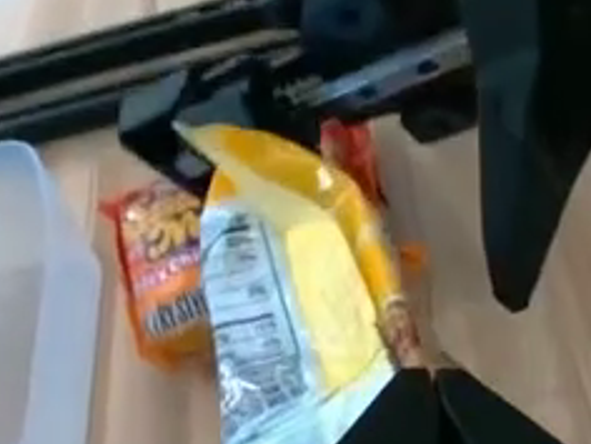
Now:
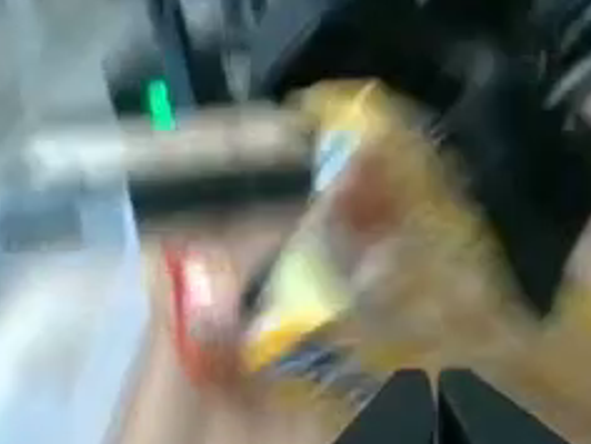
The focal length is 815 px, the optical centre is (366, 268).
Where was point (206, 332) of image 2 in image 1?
[165, 316]
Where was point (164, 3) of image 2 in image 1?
out of view
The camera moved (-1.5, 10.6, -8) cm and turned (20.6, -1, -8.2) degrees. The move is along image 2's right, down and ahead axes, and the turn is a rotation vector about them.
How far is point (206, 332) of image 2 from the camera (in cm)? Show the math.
Match in image 1: (165, 316)
Lens distortion: small
With the camera's turn undone = (165, 316) rotated by (-20.6, 1, 8.2) degrees = (136, 596)
Shift in y = 596 − 332 = 264 px
Pixels from centre = 596 − 268 = 328 px
Depth = (focal length × move down − pixels from centre × move ahead) / shift = (815 × 10.6 − 328 × (-8)) / 264 = (8639 − (-2624)) / 264 = 11263 / 264 = 42.7 cm
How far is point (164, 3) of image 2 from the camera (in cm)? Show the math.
Match in image 1: out of view, so can't triangulate
Depth ≈ 158.0 cm
